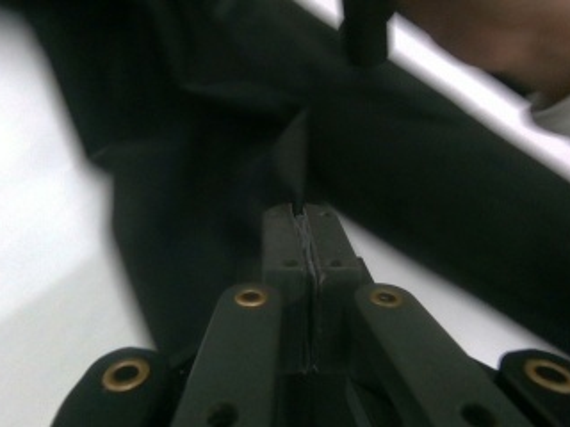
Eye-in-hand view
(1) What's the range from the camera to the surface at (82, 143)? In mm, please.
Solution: approx. 183 millimetres
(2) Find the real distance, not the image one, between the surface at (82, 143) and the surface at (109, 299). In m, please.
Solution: approx. 0.084 metres
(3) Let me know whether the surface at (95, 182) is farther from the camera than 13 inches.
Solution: no
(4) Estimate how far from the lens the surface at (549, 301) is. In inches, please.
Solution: approx. 9.6 inches
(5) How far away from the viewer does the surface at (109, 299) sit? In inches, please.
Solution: approx. 5.7 inches
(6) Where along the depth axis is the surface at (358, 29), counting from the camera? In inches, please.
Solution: approx. 7.3 inches
